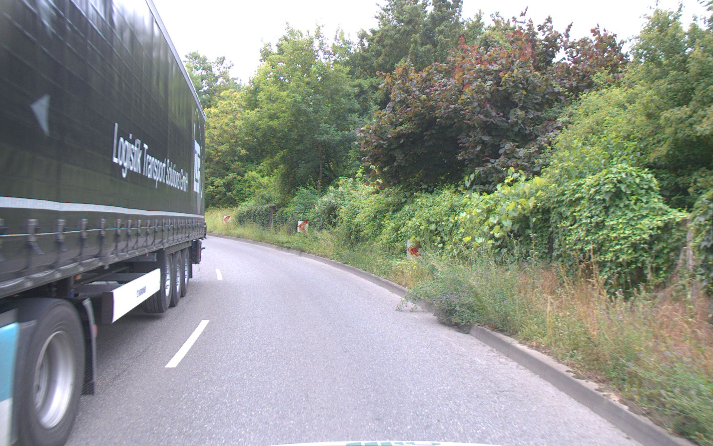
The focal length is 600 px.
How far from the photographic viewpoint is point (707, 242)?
5.56 metres

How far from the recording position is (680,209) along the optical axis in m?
6.98

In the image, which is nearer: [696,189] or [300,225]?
[696,189]

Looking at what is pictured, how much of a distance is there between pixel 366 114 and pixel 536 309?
24.1 meters

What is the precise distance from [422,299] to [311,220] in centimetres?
1794

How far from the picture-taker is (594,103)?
39.5 feet

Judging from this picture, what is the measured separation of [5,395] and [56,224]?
912 millimetres

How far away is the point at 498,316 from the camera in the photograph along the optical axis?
7.61 m

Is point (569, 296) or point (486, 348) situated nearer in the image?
point (569, 296)

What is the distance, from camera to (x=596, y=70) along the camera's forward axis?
13995mm

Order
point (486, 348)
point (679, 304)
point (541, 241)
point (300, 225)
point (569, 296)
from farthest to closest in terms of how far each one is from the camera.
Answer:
point (300, 225)
point (541, 241)
point (486, 348)
point (569, 296)
point (679, 304)

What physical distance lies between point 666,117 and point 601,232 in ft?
5.46

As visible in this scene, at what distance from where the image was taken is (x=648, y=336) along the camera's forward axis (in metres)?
5.02

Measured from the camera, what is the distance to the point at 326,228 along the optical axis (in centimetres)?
2589

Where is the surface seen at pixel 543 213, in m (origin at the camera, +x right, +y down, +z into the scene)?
(2.81, -0.08, 9.31)

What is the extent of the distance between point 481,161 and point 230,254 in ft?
45.0

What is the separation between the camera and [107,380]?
483cm

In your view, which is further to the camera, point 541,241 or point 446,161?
point 446,161

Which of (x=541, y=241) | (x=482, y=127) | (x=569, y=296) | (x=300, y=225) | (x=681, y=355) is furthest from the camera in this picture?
(x=300, y=225)

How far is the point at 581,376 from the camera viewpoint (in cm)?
549

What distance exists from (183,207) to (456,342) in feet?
17.3

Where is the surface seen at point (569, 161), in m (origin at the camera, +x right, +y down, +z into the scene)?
(3.49, -0.92, 10.09)

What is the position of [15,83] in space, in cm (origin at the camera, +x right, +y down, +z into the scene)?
(-164, -61, 283)
